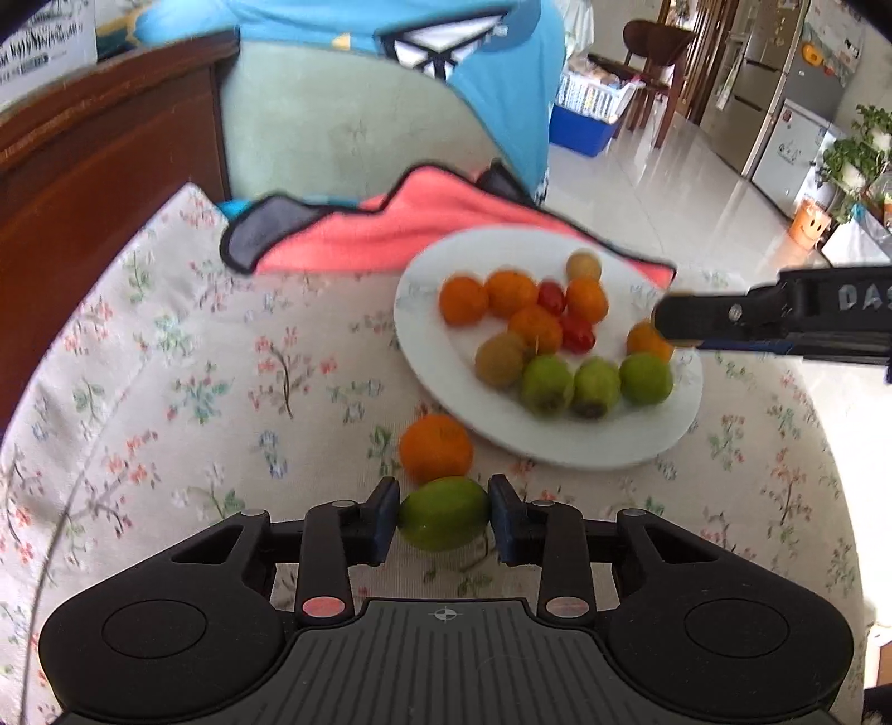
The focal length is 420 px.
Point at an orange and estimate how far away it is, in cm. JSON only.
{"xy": [435, 446], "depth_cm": 17.5}
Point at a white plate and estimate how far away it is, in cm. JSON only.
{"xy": [630, 436], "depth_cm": 20.6}
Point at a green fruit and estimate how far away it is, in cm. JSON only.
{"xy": [441, 517], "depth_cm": 12.9}
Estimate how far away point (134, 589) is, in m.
0.05
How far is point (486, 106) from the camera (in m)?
0.29
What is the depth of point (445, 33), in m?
0.24
